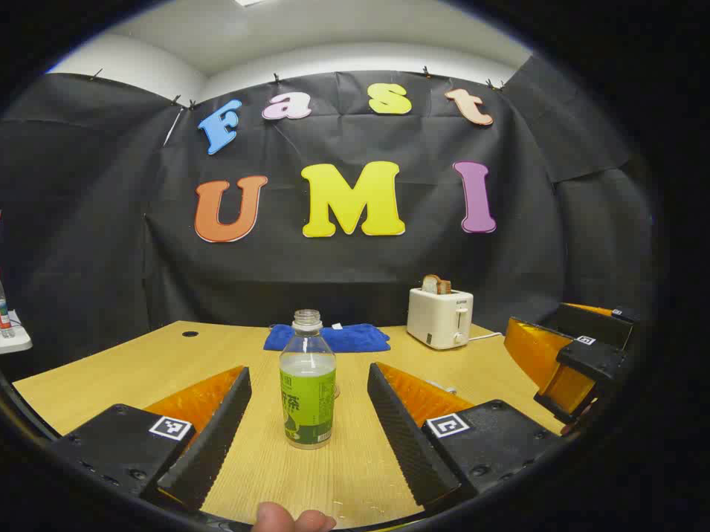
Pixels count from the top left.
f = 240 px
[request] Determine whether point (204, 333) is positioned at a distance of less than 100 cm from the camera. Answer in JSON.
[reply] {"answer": true}
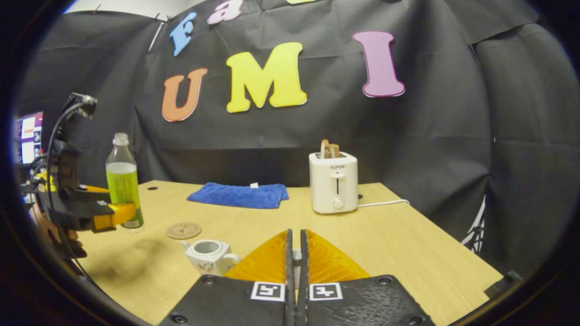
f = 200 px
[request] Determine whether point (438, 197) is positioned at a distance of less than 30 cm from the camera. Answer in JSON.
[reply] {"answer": false}
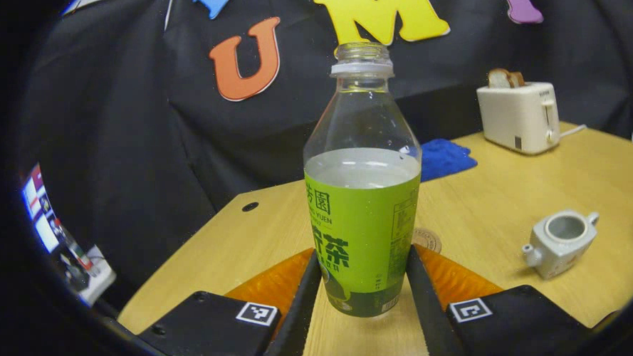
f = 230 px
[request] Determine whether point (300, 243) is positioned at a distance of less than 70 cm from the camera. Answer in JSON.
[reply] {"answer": true}
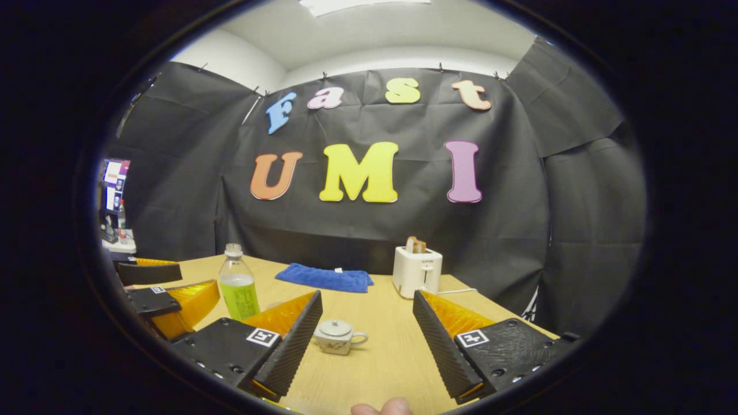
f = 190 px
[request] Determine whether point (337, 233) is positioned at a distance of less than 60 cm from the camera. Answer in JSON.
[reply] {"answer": false}
